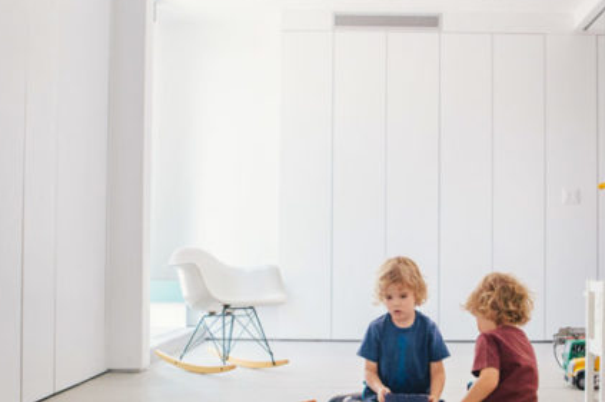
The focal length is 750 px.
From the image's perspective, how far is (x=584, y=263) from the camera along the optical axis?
6.20 m

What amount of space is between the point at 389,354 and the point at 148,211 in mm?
2294

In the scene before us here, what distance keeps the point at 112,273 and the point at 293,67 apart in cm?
271

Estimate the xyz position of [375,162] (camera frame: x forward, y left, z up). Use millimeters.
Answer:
(6381, -624, 326)

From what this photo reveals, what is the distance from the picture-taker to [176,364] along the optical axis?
4.49 m

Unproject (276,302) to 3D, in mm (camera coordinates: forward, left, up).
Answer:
(5618, 190, -764)

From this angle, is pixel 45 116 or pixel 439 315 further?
pixel 439 315

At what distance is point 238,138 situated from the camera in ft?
22.5

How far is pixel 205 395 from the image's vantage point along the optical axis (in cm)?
374

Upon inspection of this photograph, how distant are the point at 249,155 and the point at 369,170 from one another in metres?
1.14

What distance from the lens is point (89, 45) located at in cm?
427

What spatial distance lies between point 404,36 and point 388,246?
1802 mm

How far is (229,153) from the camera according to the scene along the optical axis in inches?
269

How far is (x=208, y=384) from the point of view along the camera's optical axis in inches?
162

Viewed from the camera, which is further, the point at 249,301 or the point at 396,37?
the point at 396,37

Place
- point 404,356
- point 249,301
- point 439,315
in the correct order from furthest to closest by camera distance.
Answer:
point 439,315 > point 249,301 > point 404,356

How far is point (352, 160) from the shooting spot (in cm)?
639

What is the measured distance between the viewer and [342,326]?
20.6 ft

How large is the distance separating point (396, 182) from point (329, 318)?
1.28 meters

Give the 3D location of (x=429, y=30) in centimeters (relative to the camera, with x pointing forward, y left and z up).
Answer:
(644, -109, 145)

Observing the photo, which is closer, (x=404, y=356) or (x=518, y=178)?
(x=404, y=356)

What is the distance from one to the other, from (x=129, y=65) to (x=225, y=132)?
88.5 inches

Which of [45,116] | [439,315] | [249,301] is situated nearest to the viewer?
[45,116]
